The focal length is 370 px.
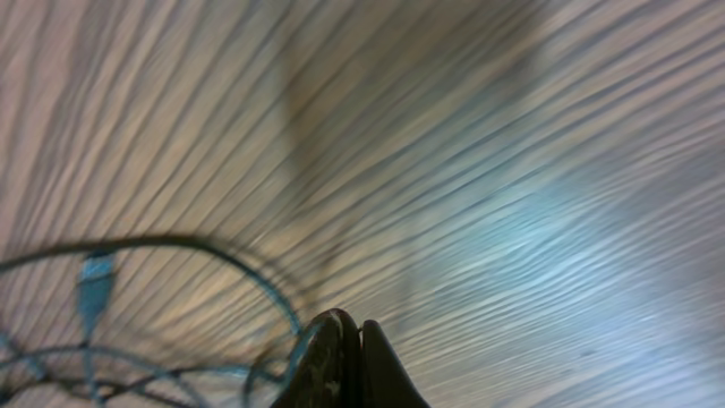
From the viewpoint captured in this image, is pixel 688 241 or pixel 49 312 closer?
pixel 688 241

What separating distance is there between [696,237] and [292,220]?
164 mm

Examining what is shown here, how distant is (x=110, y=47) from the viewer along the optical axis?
0.436 ft

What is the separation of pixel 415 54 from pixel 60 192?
0.561 ft

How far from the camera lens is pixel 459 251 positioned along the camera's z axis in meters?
0.160

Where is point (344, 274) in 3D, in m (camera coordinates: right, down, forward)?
(-0.007, 0.034, 0.175)

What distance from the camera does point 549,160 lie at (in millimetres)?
135

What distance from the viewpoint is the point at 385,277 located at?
0.172m

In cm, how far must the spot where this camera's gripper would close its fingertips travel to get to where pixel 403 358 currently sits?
12.0

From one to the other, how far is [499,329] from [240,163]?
0.145m

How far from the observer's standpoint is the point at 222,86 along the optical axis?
135 millimetres

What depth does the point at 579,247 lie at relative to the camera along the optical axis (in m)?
0.152

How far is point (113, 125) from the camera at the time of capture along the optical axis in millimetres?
149

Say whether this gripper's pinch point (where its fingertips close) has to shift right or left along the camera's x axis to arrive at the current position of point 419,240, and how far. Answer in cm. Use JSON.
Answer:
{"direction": "right", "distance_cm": 2.6}

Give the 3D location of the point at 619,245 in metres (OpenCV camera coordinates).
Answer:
(0.107, 0.018, 0.150)

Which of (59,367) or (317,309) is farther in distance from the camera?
(59,367)

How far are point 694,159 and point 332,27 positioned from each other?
134 mm

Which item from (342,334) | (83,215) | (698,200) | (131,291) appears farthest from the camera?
(131,291)

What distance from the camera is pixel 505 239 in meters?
0.154

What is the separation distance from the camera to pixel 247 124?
14.2 cm

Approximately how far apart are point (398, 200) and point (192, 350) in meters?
0.163

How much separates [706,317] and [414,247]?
0.135 m

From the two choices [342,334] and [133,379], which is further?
[133,379]

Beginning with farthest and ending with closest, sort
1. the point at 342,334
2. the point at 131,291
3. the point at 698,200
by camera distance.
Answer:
the point at 131,291 → the point at 698,200 → the point at 342,334

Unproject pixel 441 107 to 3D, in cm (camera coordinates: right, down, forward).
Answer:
(2.9, -3.4, 13.0)

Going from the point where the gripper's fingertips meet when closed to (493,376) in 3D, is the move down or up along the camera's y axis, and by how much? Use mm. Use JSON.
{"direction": "down", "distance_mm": 61}

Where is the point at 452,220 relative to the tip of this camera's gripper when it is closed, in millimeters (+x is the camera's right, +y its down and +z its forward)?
(39, -27, 58)
